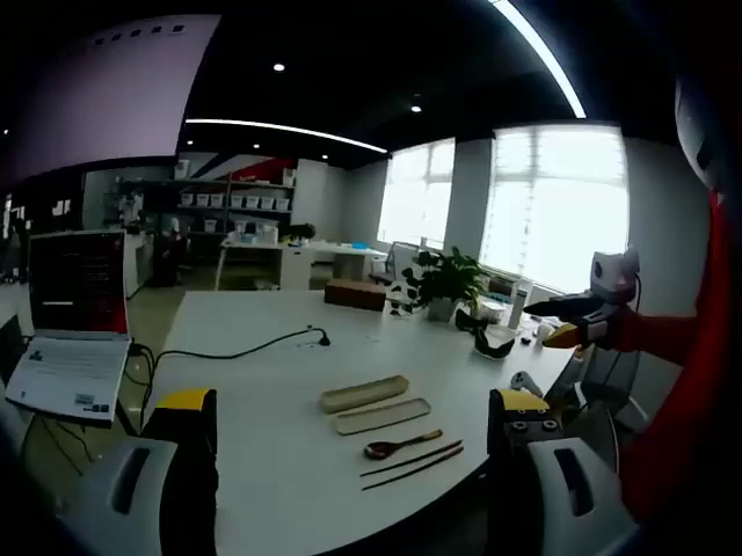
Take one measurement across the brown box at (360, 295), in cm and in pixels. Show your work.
True size: about 30.2 cm
Edges: (324, 289), (385, 299)
Size in the image = sqrt((385 - 324)^2 + (299 - 289)^2) = 62 px
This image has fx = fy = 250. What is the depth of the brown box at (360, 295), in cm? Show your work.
Depth = focal length * true size / size in the image = 250 * 30.2 / 62 = 121.8 cm
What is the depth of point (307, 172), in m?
5.762
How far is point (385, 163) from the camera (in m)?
4.971
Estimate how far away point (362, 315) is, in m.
1.111
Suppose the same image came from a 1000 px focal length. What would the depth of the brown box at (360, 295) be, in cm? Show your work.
Depth = focal length * true size / size in the image = 1000 * 30.2 / 62 = 487.1 cm
